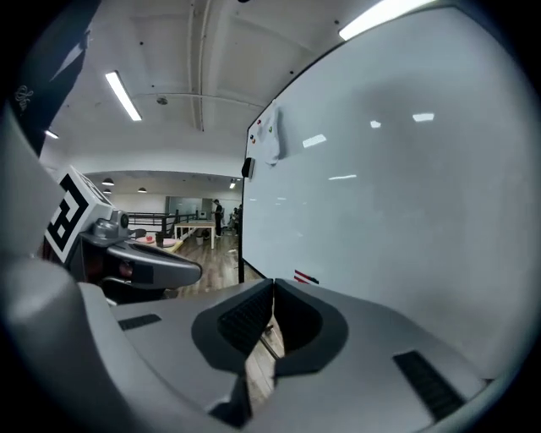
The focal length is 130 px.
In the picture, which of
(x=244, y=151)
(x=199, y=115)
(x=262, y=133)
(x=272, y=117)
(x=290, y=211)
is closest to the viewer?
(x=290, y=211)

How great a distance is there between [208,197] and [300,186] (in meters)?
4.848

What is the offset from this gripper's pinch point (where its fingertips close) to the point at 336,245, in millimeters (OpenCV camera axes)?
(157, 19, 173)

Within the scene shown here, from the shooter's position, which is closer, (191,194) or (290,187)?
(290,187)

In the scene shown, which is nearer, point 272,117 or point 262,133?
point 272,117

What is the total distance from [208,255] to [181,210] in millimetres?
2772

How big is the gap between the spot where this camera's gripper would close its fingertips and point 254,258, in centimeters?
56.3

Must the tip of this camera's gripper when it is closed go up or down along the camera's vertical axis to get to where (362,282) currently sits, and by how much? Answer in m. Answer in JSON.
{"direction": "down", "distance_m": 0.089}

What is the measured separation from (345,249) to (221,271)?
2355 millimetres

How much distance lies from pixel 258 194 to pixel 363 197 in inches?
18.70

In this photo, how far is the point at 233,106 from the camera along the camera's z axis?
224.3 centimetres

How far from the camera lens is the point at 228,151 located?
317.5cm

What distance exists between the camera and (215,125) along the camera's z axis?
9.050ft

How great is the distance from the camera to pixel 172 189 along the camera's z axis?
3975mm

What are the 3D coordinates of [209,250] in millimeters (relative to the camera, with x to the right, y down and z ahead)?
(-1651, 919, 3060)

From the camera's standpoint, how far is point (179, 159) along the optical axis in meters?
2.626

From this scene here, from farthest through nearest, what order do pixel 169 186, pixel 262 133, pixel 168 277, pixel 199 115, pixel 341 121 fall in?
pixel 169 186
pixel 199 115
pixel 262 133
pixel 341 121
pixel 168 277

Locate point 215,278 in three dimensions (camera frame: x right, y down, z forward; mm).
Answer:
(-921, 1029, 1852)

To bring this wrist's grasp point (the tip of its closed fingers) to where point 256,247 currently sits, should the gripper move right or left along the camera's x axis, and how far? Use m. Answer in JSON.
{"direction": "left", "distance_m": 0.073}

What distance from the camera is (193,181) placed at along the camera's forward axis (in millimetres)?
4291

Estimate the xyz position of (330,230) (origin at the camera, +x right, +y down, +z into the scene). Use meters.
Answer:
(0.141, 0.037, 0.296)

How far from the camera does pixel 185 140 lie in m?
2.626

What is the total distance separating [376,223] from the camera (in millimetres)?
207

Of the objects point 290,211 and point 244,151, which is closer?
point 290,211

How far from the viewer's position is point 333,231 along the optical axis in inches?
11.36

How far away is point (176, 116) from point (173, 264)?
13.147 feet

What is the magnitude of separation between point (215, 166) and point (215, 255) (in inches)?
89.52
